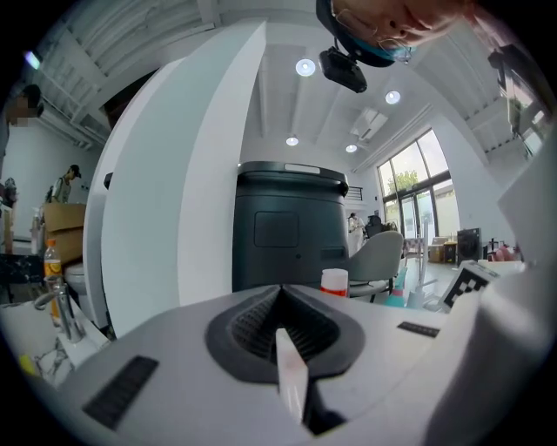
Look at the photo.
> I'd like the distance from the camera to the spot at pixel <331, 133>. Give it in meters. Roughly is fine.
5.2
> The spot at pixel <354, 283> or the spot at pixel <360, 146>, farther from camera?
spot at pixel <360, 146>
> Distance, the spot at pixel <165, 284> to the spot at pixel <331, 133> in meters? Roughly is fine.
7.0
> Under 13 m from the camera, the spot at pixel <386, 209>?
Yes
